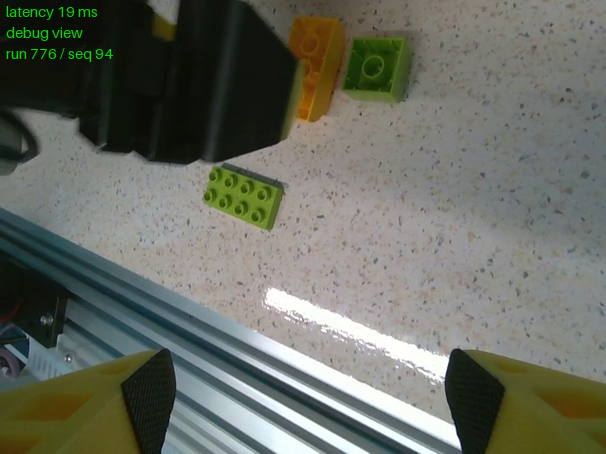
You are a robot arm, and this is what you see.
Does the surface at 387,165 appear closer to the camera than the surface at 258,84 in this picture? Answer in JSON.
{"estimate": false}
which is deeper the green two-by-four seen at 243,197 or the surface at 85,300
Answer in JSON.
{"estimate": "surface at 85,300"}
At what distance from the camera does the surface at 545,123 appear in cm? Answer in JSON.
{"estimate_cm": 19.1}
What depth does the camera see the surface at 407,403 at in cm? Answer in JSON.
{"estimate_cm": 22.6}
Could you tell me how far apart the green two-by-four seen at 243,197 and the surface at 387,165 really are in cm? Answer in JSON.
{"estimate_cm": 10.6}
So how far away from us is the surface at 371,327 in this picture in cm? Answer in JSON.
{"estimate_cm": 23.7}
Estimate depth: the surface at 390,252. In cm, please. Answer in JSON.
{"estimate_cm": 23.1}
